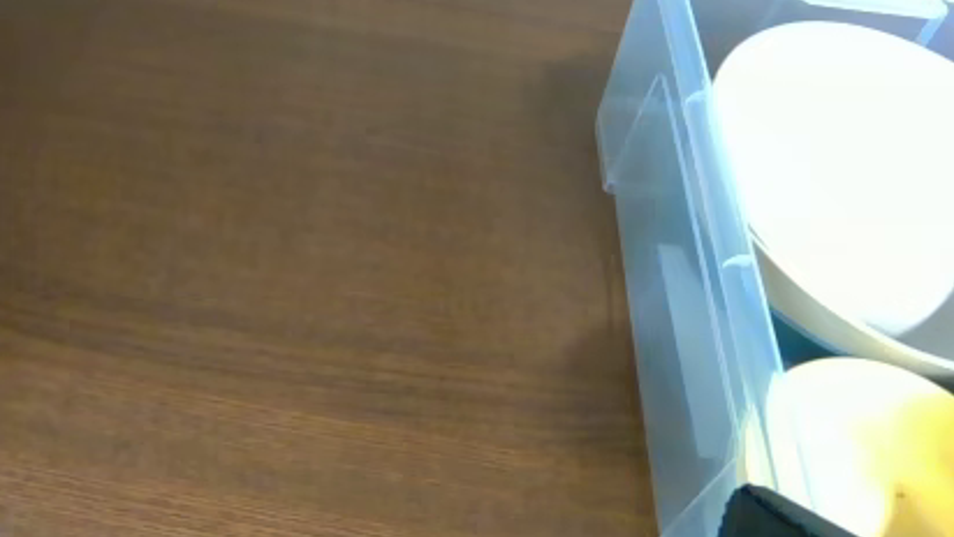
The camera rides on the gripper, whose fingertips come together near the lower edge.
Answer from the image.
### What lateral offset do the fingertips have to make up to be aligned with the yellow bowl at (925, 482)?
241 mm right

### How far should I advance the hand so its fingertips are level with the yellow bowl at (925, 482)?
~178 mm

